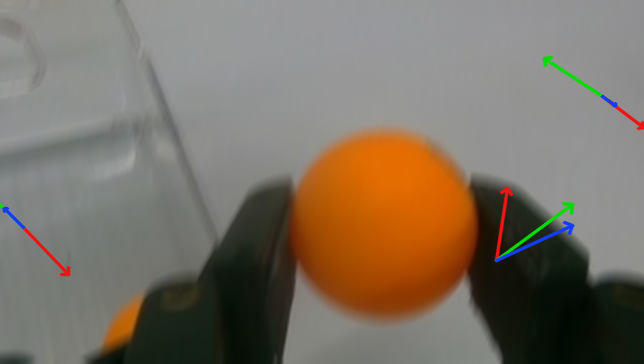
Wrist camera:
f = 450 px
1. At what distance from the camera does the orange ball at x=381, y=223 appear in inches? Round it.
3 inches from the camera.
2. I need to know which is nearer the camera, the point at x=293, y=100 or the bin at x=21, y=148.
Pretty sure it's the bin at x=21, y=148.
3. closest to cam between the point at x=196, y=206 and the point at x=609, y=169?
The point at x=196, y=206 is closer to the camera.
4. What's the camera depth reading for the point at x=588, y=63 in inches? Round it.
About 13 inches.
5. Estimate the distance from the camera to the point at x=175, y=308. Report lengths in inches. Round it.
It's about 3 inches away.
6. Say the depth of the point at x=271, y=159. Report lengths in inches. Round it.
The camera is 10 inches from the point at x=271, y=159.
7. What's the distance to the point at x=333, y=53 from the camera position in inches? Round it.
That's 12 inches.
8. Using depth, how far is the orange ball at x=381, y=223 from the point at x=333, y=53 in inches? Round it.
9 inches
